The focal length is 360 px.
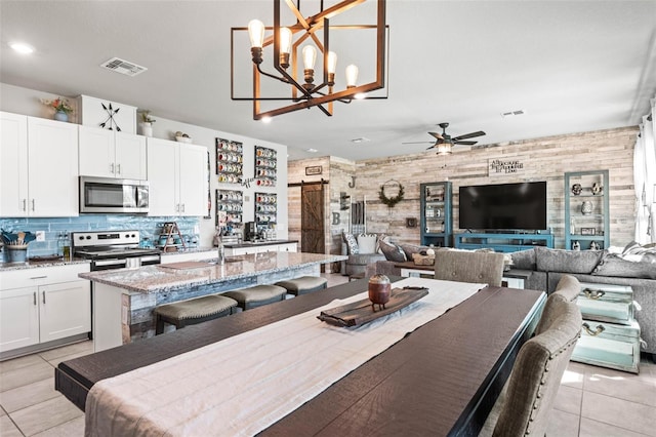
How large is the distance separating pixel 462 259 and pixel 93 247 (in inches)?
163

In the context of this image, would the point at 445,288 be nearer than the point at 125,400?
No

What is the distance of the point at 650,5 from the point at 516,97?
6.32ft

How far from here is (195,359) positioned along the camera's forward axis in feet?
3.84

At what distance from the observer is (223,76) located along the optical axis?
3.76m

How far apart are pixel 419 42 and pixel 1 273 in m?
4.30

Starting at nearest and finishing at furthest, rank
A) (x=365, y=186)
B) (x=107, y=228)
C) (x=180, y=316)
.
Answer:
(x=180, y=316)
(x=107, y=228)
(x=365, y=186)

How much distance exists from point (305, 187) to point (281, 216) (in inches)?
81.2

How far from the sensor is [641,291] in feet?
10.7

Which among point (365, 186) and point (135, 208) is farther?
point (365, 186)

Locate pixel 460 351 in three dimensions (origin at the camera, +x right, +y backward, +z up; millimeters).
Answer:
(464, -1269, -464)

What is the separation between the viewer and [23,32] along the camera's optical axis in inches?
111

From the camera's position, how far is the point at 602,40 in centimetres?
302

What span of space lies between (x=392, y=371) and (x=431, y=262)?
3079mm

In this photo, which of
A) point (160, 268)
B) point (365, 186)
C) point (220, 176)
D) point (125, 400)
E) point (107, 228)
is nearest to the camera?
point (125, 400)

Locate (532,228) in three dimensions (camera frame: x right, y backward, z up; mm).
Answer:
(3785, -6715, -180)

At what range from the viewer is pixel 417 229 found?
27.2 ft

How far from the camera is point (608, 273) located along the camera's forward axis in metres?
3.39

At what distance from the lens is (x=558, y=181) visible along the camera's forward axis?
21.9 feet

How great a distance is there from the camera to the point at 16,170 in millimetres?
3670

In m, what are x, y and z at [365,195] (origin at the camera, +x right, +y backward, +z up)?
(0.94, -9.15, 0.58)

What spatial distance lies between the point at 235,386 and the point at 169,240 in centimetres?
457

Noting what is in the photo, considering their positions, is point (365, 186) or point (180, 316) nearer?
point (180, 316)
